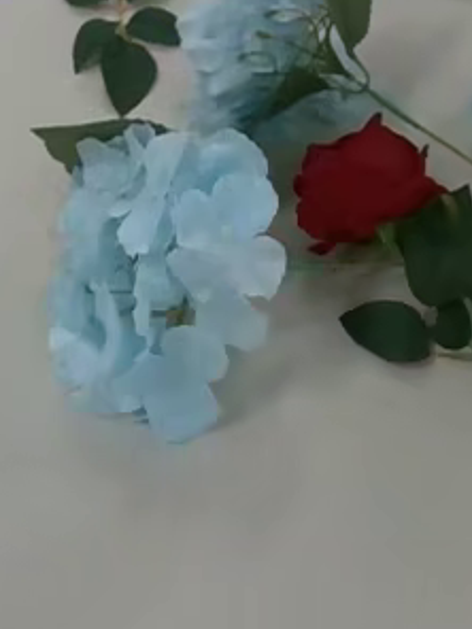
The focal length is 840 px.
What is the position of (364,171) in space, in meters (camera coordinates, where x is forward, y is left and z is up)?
(0.460, -0.072, 0.080)

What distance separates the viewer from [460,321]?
1.518 ft

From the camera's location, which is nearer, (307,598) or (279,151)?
(307,598)

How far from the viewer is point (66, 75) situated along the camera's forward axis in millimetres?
622

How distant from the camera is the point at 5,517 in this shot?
0.432 metres

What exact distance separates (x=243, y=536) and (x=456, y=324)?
0.167 metres

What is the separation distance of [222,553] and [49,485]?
3.84 inches

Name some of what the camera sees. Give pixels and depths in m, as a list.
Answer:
- red flowers [366, 183]: 0.461 m

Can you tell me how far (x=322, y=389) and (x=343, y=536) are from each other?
0.084m

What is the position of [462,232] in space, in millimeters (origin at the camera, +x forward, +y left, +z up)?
(456, -126, 46)

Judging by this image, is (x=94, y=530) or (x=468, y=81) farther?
(x=468, y=81)

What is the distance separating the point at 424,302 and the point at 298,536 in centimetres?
14.7

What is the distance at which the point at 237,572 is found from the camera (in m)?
0.405

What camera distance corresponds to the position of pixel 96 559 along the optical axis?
41.5 centimetres

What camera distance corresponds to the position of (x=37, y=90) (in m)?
0.615

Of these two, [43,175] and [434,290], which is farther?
[43,175]

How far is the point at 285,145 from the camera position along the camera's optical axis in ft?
1.859

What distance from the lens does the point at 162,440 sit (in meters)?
0.448
